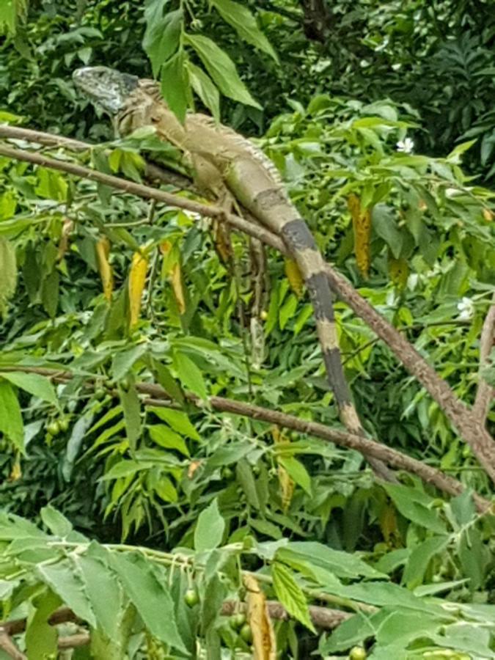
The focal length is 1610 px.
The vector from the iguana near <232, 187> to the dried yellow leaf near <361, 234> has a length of 0.44 m.
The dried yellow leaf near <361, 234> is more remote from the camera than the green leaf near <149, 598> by 0.90 m.
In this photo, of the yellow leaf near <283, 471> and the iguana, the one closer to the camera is the yellow leaf.
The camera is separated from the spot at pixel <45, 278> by 2.63 m.
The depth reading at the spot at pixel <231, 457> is 2.32 m.
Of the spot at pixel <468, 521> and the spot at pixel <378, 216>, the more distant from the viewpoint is the spot at pixel <378, 216>.
